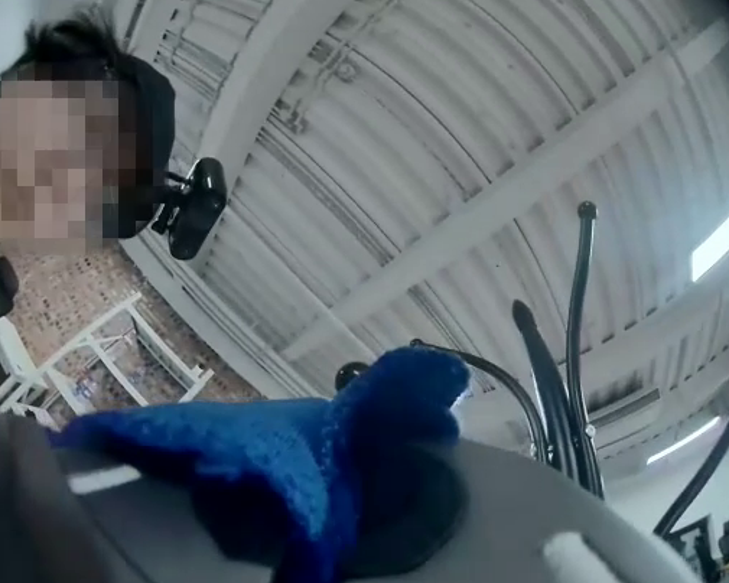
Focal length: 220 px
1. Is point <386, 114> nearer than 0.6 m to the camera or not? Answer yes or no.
No
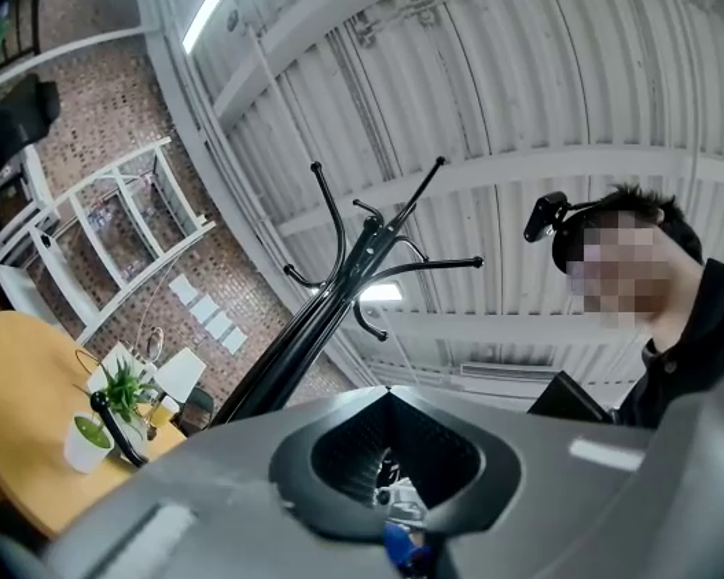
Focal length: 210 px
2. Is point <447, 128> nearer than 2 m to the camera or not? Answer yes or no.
Yes
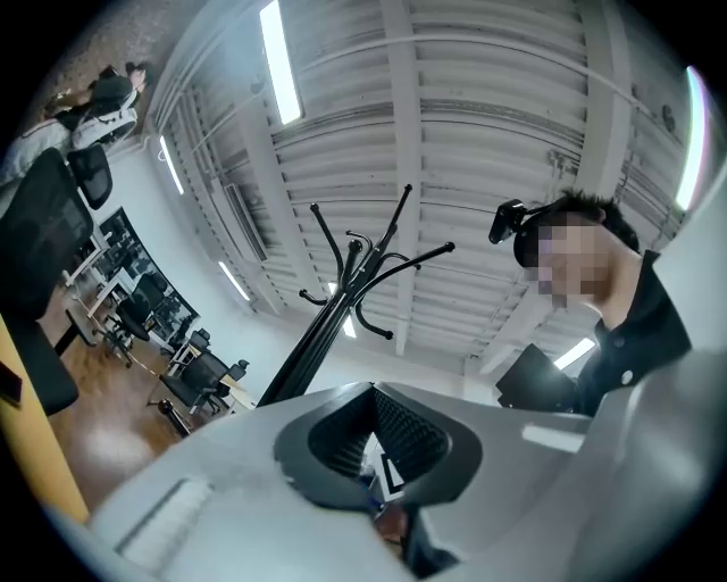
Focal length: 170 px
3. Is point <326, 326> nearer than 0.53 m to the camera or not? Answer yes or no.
Yes
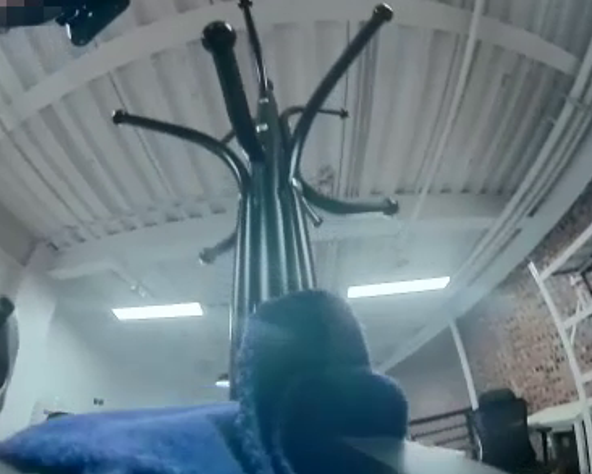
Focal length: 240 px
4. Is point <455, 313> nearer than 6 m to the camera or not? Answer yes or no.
Yes
